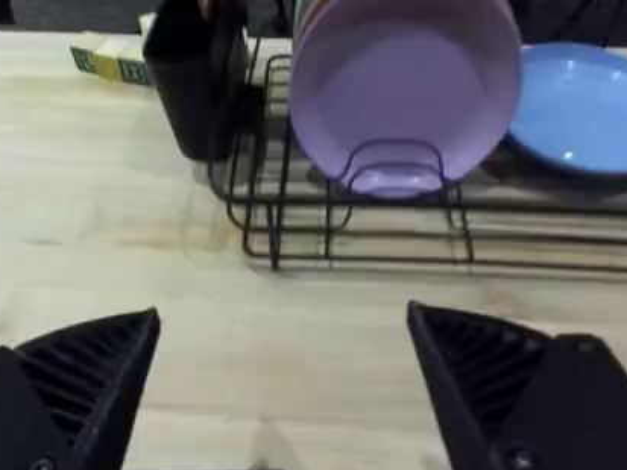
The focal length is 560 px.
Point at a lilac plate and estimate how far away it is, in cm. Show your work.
Pixel: (406, 85)
Edge pixels: (290, 98), (518, 98)
Size in the image = 518 − 290 = 228 px
True size ≈ 17.4 cm
Depth = focal length × true size ÷ size in the image = 560 × 17.4 ÷ 228 = 42.7 cm
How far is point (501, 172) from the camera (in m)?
0.502
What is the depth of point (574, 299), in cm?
42.0
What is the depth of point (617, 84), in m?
0.521
